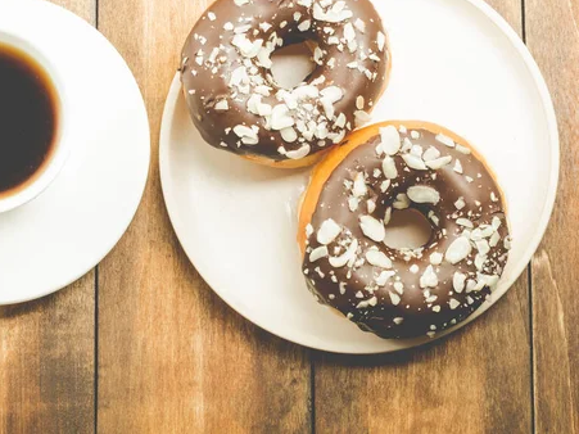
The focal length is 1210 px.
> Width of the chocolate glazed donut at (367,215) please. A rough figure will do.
9 centimetres wide.
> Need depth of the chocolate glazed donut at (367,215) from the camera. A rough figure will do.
Around 54 centimetres.
